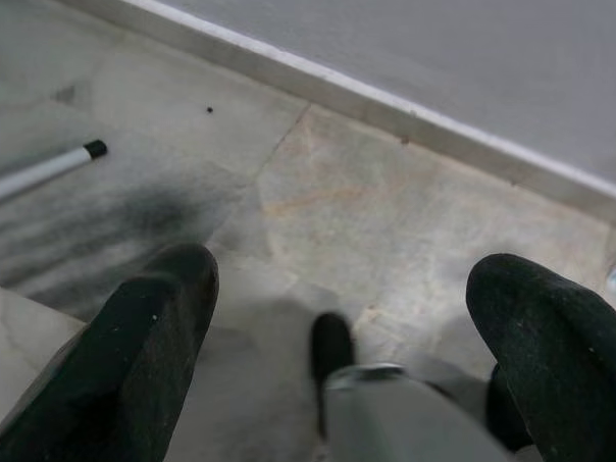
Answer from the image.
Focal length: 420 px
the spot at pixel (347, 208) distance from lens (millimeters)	694
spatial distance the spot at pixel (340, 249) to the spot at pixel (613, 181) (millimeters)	422
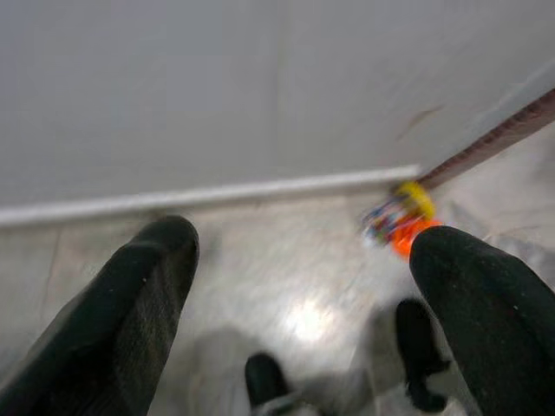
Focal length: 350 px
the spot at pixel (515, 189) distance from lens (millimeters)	754
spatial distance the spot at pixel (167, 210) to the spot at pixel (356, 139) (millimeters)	364
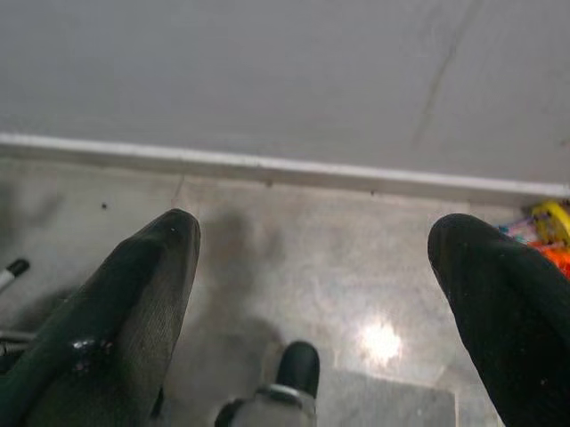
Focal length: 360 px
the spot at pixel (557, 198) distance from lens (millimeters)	593
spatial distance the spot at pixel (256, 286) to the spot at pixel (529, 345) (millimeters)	629
